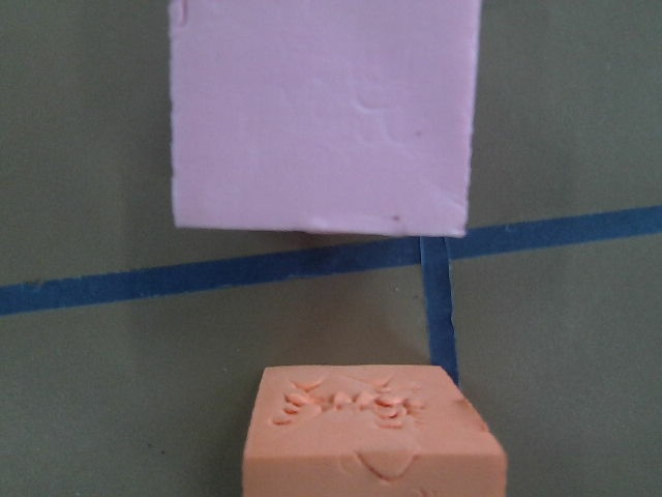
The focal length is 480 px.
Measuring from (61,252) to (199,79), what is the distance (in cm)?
9.2

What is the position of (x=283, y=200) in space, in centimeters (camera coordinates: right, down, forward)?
(-1.0, -1.0, 10.0)

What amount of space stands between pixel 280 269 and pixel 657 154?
0.135 metres

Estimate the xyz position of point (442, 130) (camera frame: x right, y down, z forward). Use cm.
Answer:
(2.3, -2.5, 10.0)

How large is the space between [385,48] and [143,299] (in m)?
0.112

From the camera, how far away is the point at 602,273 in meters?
0.168

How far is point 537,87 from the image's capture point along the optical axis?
15.8 centimetres

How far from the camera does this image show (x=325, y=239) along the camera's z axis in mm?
160

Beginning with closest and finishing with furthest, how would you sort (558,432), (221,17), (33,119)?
(221,17) → (33,119) → (558,432)

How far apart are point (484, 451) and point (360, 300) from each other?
2.63 inches

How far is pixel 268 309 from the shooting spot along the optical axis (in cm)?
16.3

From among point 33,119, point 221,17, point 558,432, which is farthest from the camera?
point 558,432

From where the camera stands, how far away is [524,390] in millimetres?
172

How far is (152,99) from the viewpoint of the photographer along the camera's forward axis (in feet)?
0.495

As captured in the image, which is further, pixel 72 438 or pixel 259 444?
pixel 72 438

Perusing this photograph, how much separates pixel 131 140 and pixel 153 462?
0.361ft

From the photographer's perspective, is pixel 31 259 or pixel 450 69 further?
pixel 31 259

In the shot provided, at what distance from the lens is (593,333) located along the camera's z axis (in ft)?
0.561

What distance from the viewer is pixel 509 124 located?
0.523ft

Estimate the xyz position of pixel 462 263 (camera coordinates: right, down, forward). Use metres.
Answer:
(0.045, 0.004, 0.165)

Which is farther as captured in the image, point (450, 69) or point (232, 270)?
point (232, 270)

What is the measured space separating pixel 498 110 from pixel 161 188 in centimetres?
11.3

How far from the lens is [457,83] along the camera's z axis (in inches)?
3.89
